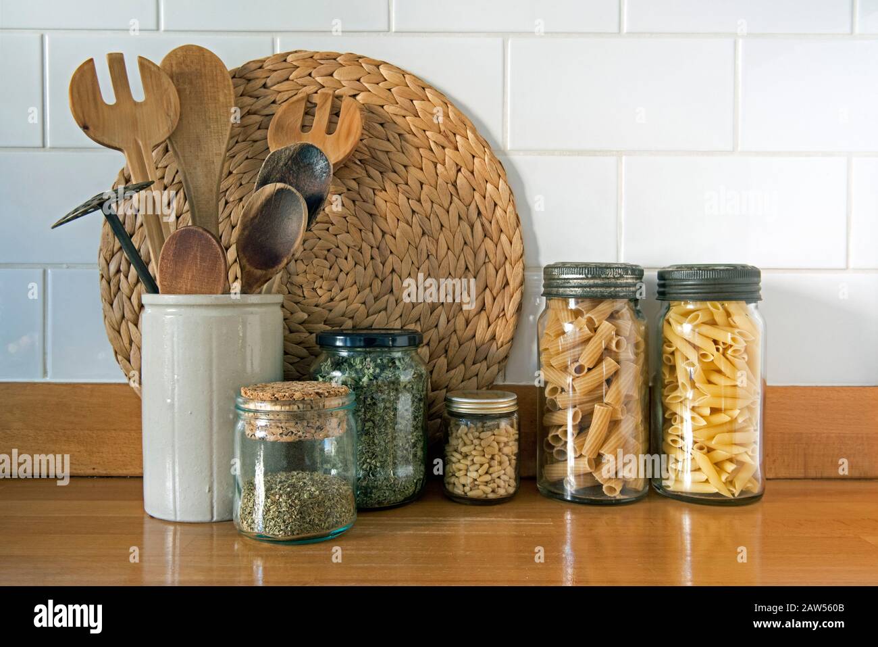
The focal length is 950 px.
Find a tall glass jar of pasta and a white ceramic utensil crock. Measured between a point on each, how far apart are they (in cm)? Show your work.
Tall glass jar of pasta: at (591, 384), depth ≈ 79.5 cm
White ceramic utensil crock: at (200, 395), depth ≈ 75.5 cm
Gap in the image plane ≈ 31.6 cm
Depth gap = 79.5 - 75.5 = 4.0 cm
Distance = √(gap in the image plane² + depth gap²) = √(31.6² + 4.0²) = 31.9 cm
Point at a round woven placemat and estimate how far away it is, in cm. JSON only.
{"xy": [365, 223], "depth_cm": 88.0}
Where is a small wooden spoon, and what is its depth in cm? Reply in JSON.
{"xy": [269, 234], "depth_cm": 77.7}
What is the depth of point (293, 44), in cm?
89.6
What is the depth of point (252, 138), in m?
0.881
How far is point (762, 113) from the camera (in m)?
0.904
